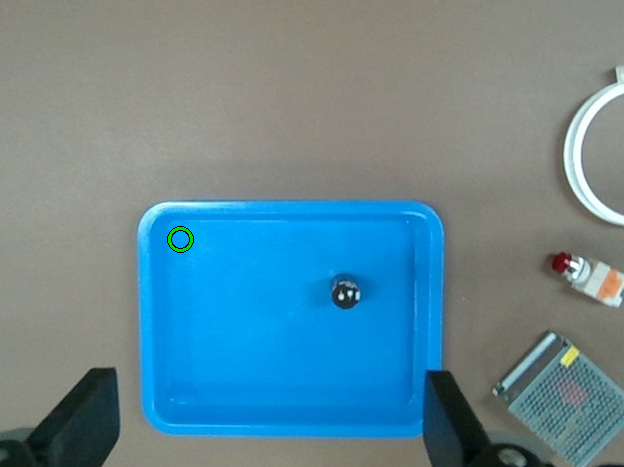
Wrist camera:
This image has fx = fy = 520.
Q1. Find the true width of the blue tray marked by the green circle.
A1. 33.5 centimeters

